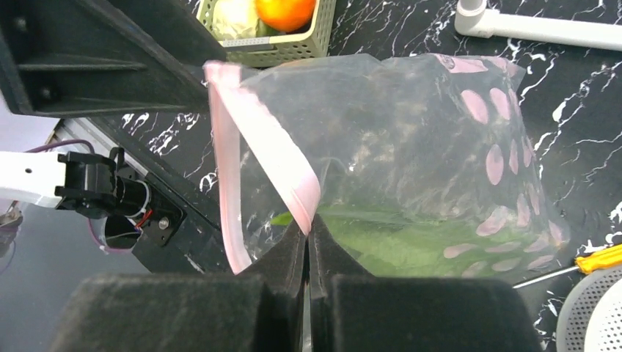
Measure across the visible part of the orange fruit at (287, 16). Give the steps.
Real size ~ 7.2 cm
Edges: (259, 16), (312, 16)
Size in the image = 312 - 259 = 53 px
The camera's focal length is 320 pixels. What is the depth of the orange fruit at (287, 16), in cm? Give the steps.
Depth = focal length * real size / size in the image = 320 * 7.2 / 53 = 43.5 cm
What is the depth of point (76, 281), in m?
0.567
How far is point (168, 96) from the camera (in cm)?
14.9
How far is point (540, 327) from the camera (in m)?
0.331
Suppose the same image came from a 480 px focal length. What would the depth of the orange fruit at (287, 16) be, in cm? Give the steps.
Depth = focal length * real size / size in the image = 480 * 7.2 / 53 = 65.2 cm
